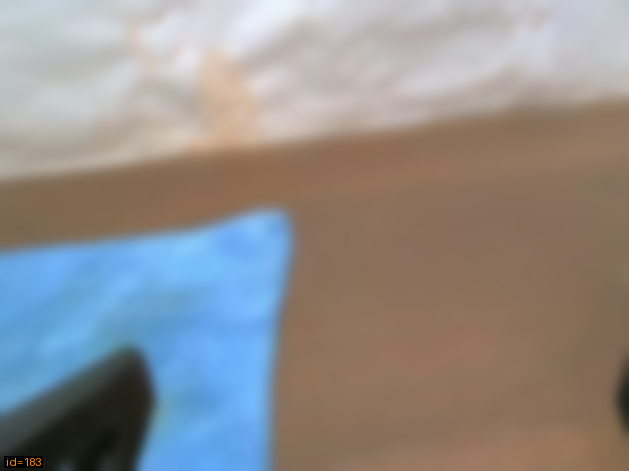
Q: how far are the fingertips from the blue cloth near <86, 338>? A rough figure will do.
~34 cm
